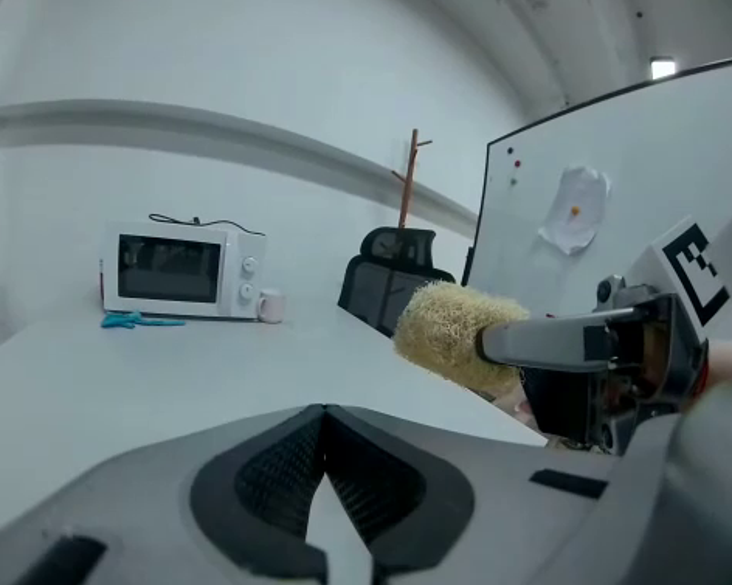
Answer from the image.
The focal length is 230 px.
Which one is less deep in the scene, the point at (x=177, y=348) or the scrubber near (x=455, y=334)? Answer in a sentence.
=> It's the scrubber near (x=455, y=334).
Which one is less deep in the scene, the point at (x=518, y=317) or the point at (x=264, y=228)? Answer in a sentence.
=> It's the point at (x=518, y=317).
Which one is less deep in the scene, the point at (x=131, y=286) or the point at (x=461, y=300)? Answer in a sentence.
=> It's the point at (x=461, y=300).
Which one is less deep in the scene, the point at (x=473, y=118) or the point at (x=140, y=213)? Answer in a sentence.
=> It's the point at (x=140, y=213).
Kindly provide the distance between the point at (x=473, y=118) and the scrubber near (x=455, y=334). Answer in a sentence.
=> I get 78 inches.
how far is the point at (x=264, y=228) from the point at (x=461, y=300) in real life
Tell me briefly.
=> 41 inches or so.
